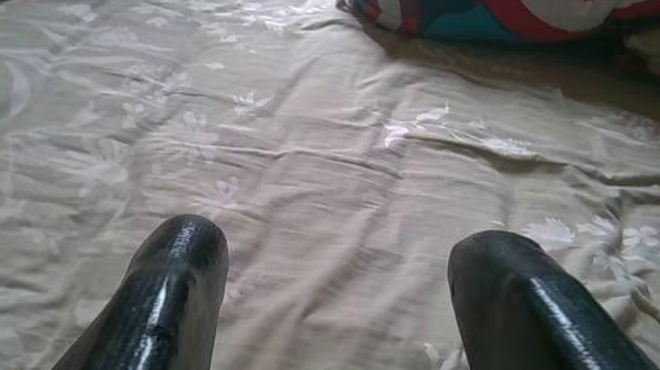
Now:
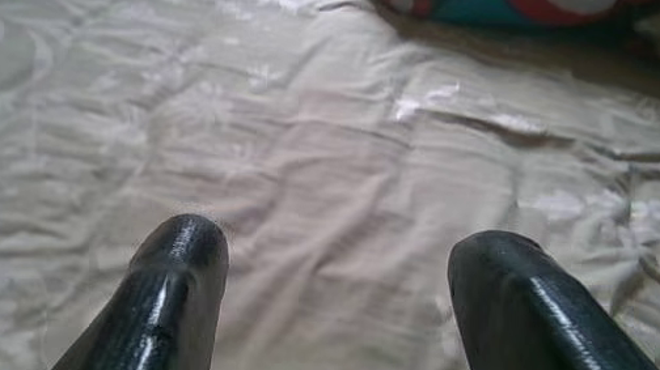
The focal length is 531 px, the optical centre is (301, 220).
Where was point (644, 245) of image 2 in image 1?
[636, 275]
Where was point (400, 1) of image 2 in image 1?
[388, 20]
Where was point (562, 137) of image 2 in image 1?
[553, 162]
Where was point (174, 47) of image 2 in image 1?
[157, 75]
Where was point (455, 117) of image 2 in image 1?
[444, 142]
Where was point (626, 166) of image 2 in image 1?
[617, 191]
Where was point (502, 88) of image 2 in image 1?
[491, 109]
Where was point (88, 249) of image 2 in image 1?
[67, 302]
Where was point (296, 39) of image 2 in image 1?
[282, 62]
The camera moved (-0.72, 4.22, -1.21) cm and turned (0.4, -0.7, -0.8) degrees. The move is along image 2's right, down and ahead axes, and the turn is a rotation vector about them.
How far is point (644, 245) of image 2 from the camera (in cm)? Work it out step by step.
Same point in image 1: (636, 275)
Lens distortion: small
With the camera's turn undone = (636, 275) rotated by (-0.4, 0.7, 0.8) degrees = (645, 284)
Parallax in y = 284 − 245 = 39 px
Pixels from centre = 284 − 220 = 64 px
Depth = (focal length × move down − pixels from centre × move ahead) ÷ parallax = (531 × 4.22 − 64 × (-1.21)) ÷ 39 = (2240.82 − (-77.44)) ÷ 39 = 2318.26 ÷ 39 = 59.4 cm
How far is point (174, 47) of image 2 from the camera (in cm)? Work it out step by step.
Same point in image 1: (157, 75)
Lens distortion: small
With the camera's turn undone = (157, 75) rotated by (-0.4, 0.7, 0.8) degrees = (166, 77)
Parallax in y = 77 − 47 = 30 px
Pixels from centre = 77 − 220 = -143 px
Depth = (focal length × move down − pixels from centre × move ahead) ÷ parallax = (531 × 4.22 − (-143) × (-1.21)) ÷ 30 = (2240.82 − 173.03) ÷ 30 = 2067.79 ÷ 30 = 68.9 cm
